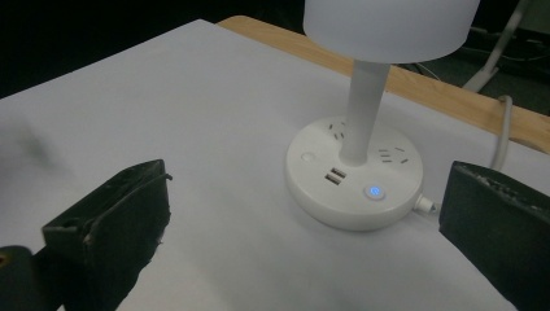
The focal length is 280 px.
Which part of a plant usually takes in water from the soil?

The roots

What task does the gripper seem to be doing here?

Reaching toward a desk lamp

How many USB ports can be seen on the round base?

There are two USB ports on the base.

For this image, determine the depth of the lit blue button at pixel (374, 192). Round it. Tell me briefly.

Measured from the camera, the lit blue button at pixel (374, 192) is 22 centimetres away.

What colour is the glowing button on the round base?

The glowing button is blue.

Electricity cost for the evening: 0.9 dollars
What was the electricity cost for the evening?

The electricity cost for the evening was 0.9 dollars.

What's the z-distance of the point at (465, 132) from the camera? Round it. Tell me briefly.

The point at (465, 132) appears at a camera distance of 30 centimetres.

